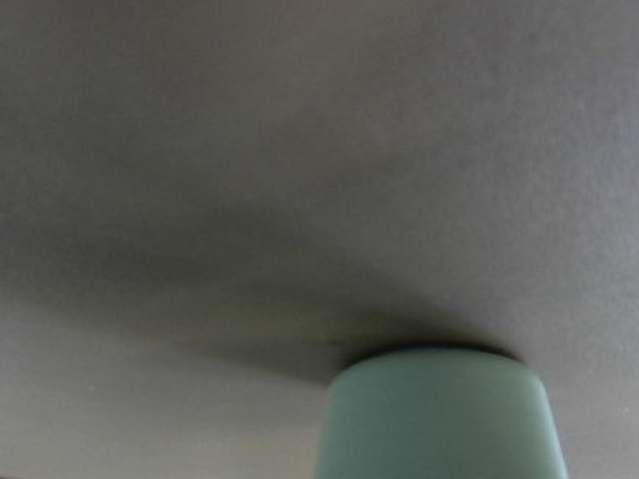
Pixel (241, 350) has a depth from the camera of 16.7 centimeters.
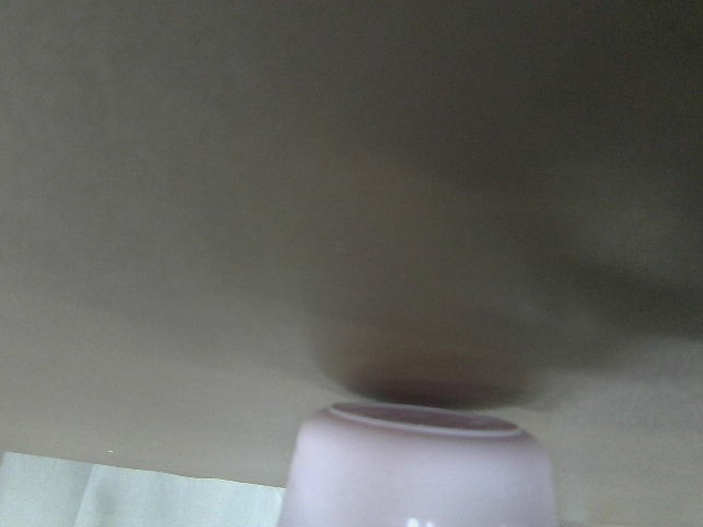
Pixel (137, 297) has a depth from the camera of 8.8 centimeters.
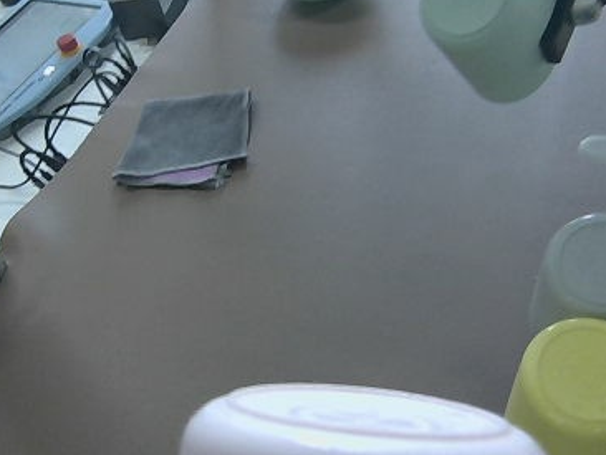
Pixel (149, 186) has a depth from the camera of 74.8 centimeters.
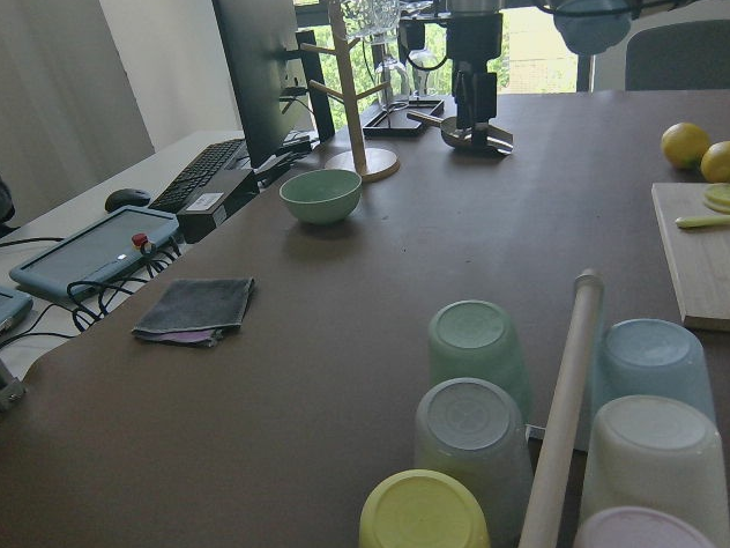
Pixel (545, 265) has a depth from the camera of 68.2 centimeters.
